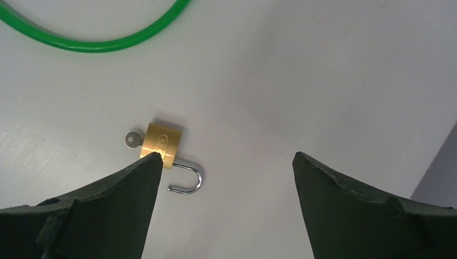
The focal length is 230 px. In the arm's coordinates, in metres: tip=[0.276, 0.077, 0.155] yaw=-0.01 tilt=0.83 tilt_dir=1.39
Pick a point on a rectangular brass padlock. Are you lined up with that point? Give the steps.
Rectangular brass padlock: at (162, 137)
Where the gripper would land if lowered vertically: (207, 133)
Gap right in the picture ≈ -0.054 m
Gap up in the picture ≈ -0.003 m
Picture right, in the arm's axes = (cos(yaw), sin(yaw)) = (cos(-0.01), sin(-0.01)) = (1.000, -0.010)
Picture up, in the arm's axes = (-sin(yaw), cos(yaw)) = (0.010, 1.000)
Move = gap right × picture right + gap up × picture up = -0.054 × (1.000, -0.010) + (-0.003) × (0.010, 1.000) = (-0.054, -0.002) m
New position = tip + move = (0.276, 0.077) + (-0.054, -0.002) = (0.222, 0.075) m
Distance to move = √((-0.054)² + (-0.002)²) = 0.054 m
Lined up (within 0.02 m)? 0.054 ≥ 0.02, so no
